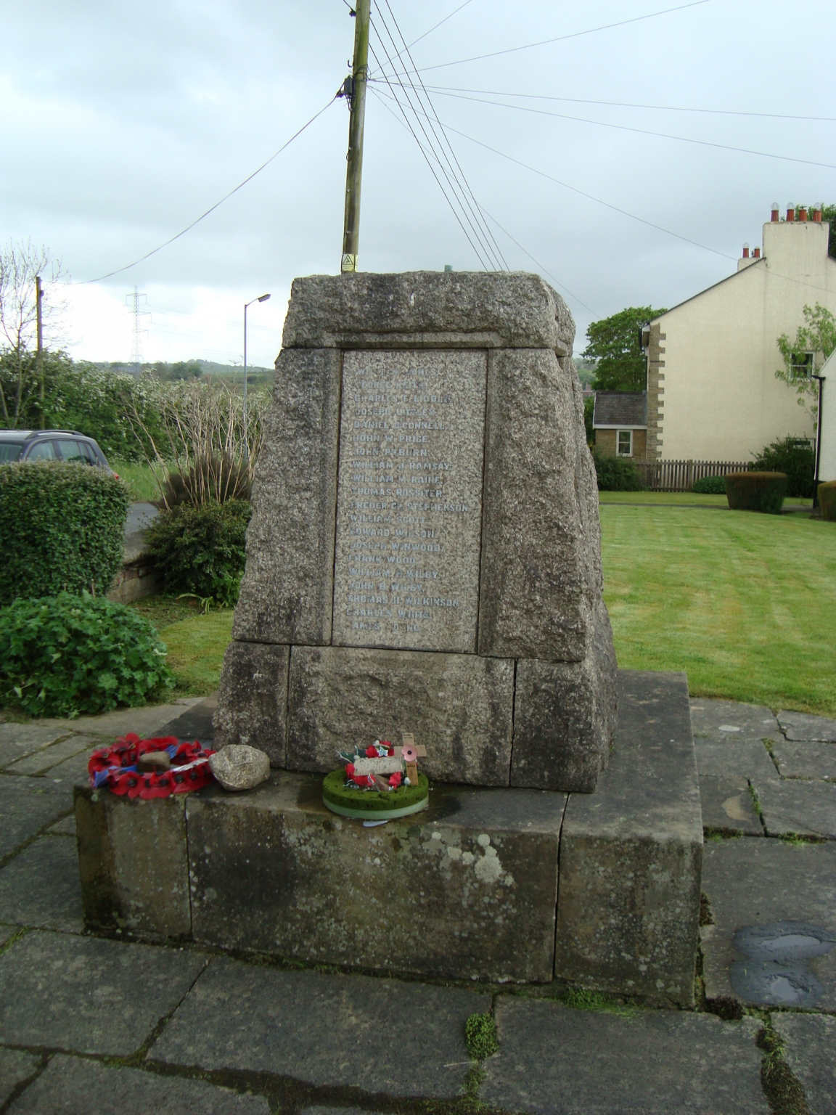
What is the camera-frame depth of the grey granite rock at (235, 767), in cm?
279.0
